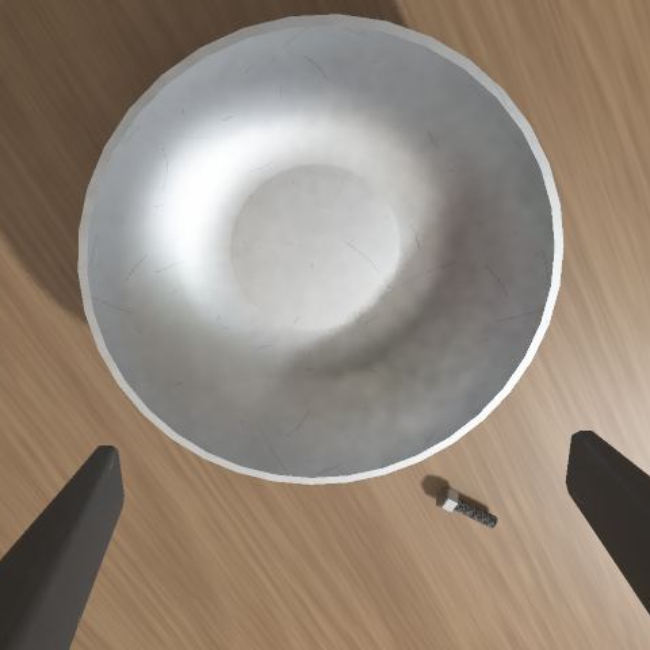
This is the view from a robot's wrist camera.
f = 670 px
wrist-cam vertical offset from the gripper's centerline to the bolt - down: 10 centimeters
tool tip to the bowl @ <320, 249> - 13 centimeters
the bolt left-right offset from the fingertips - right: 7 centimeters
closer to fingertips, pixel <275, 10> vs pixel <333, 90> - pixel <333, 90>
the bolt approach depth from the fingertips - 13 centimeters
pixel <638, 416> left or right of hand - right
